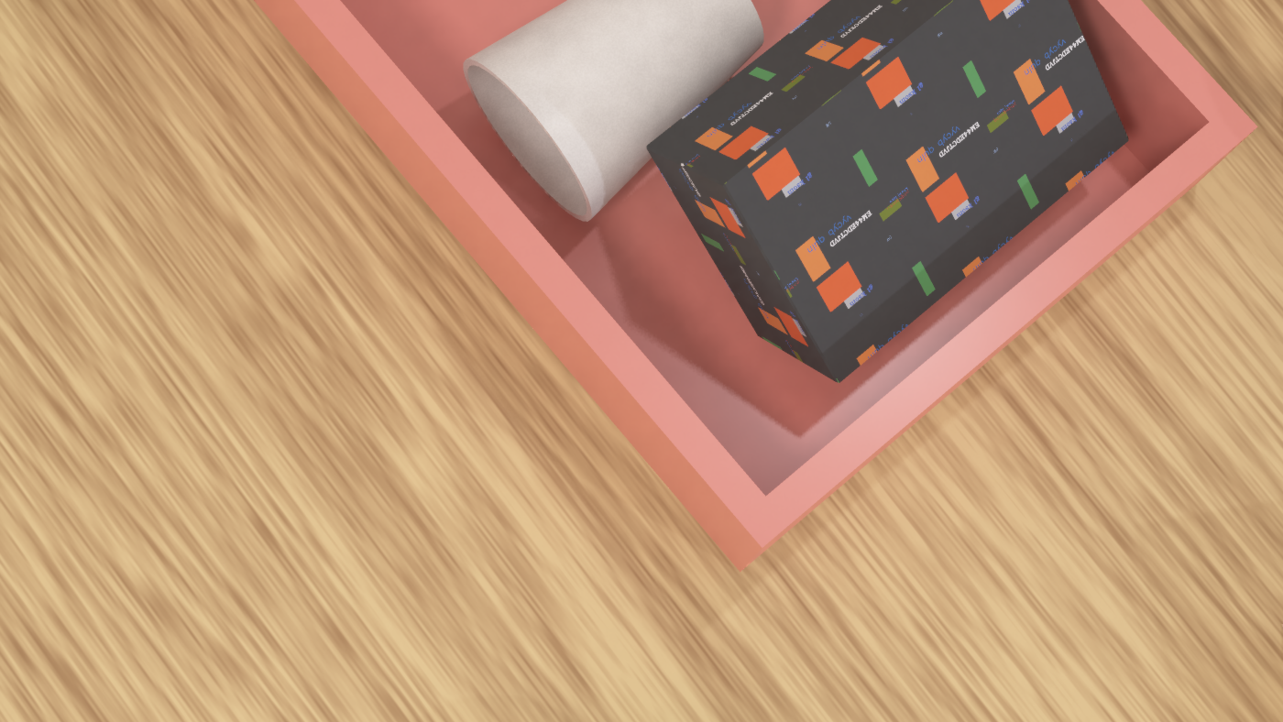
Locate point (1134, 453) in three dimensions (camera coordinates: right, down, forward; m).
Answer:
(0.205, 0.039, 0.868)

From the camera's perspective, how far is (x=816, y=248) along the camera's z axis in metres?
0.789

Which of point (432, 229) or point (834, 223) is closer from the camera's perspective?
point (834, 223)

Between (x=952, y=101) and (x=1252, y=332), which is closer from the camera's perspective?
(x=952, y=101)

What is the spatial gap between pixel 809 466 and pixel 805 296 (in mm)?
65

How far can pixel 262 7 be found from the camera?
88.1cm

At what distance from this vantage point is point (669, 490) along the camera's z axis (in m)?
0.852

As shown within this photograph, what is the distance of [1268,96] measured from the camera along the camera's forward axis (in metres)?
0.906

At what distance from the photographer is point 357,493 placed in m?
0.844

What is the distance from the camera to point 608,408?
0.843 m

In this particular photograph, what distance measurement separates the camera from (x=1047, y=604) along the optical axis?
2.794 feet

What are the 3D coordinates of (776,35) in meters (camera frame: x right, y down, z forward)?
(0.058, -0.140, 0.895)

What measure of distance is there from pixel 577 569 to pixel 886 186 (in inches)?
7.78

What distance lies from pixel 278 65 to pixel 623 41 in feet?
0.533

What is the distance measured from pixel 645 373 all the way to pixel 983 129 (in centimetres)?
16.3

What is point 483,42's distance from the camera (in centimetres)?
88.6
